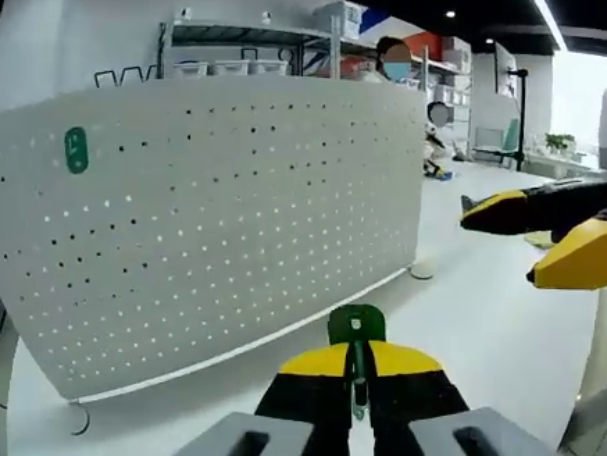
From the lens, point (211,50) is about 228.5cm away.
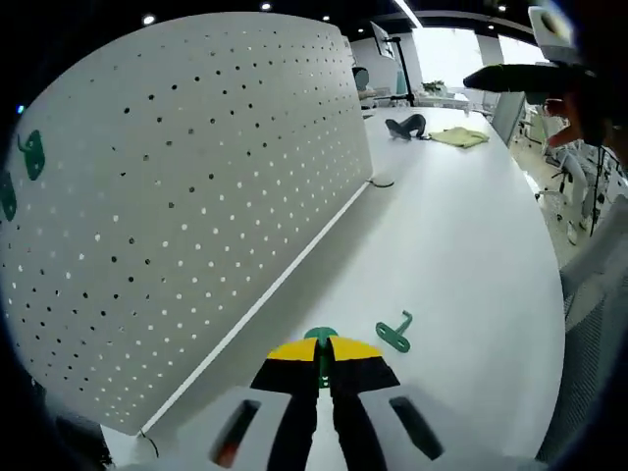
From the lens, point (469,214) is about 29.6cm away.
